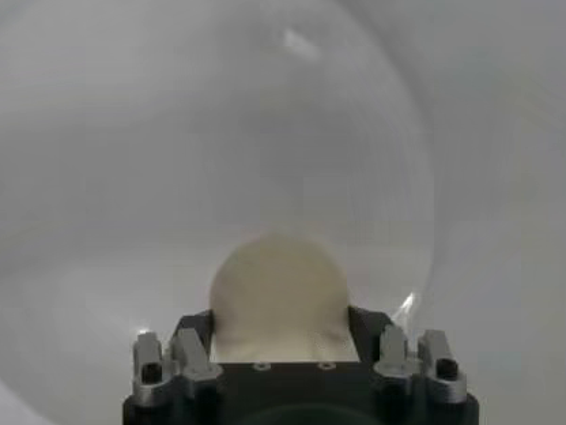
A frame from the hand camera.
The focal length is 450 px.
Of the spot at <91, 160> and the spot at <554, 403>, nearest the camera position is the spot at <91, 160>.
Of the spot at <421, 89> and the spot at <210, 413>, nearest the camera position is the spot at <210, 413>.
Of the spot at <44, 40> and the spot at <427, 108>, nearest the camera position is the spot at <44, 40>.
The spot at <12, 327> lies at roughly 0.27 m from the camera.
